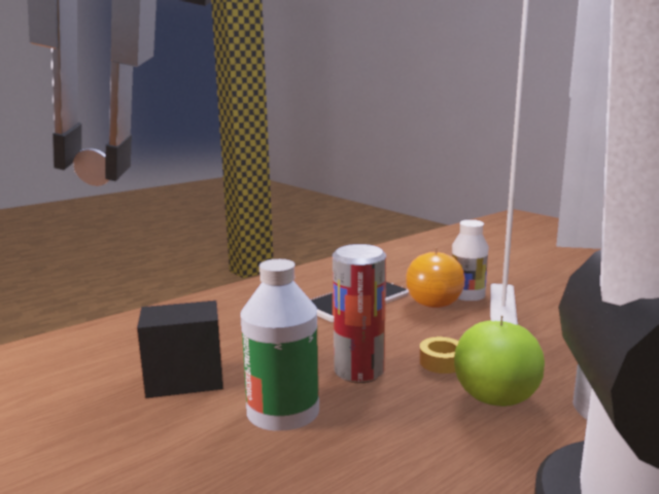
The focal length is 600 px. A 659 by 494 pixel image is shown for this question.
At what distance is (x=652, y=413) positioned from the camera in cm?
32.0

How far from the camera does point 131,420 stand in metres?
0.557

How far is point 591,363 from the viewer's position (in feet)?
1.159

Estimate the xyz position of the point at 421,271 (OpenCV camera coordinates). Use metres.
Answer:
(0.118, 0.031, 0.771)

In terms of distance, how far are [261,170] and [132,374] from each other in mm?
2241

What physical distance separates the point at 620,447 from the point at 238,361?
40.7cm

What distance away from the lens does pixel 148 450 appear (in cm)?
51.3

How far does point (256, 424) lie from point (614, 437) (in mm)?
301

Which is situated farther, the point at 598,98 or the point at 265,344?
the point at 598,98

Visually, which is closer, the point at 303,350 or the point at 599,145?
the point at 303,350

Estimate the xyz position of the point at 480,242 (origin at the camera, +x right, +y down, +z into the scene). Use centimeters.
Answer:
(20.1, -0.6, 80.4)

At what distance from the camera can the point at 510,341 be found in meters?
0.542

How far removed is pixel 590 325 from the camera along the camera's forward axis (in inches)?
14.36

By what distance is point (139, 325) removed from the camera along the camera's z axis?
0.574 meters

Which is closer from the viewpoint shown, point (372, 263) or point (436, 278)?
point (372, 263)

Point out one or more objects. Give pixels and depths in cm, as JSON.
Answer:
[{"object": "block", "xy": [180, 349], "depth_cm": 58.5}, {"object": "can", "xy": [359, 313], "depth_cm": 58.7}, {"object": "bottle", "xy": [472, 259], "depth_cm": 80.3}, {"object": "coin", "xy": [91, 167], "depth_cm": 37.5}]

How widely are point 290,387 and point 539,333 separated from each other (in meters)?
0.343

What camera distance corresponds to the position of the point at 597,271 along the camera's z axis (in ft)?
1.287
